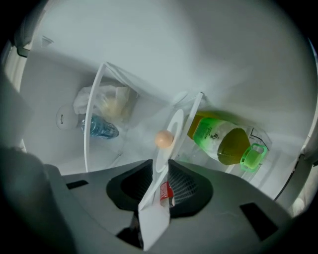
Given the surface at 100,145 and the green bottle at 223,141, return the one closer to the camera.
green bottle at 223,141

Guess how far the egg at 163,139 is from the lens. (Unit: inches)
6.1

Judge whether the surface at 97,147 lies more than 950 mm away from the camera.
no

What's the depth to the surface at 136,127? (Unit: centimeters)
41.8

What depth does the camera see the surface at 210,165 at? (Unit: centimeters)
33.4

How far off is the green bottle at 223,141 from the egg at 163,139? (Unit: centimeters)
11.9

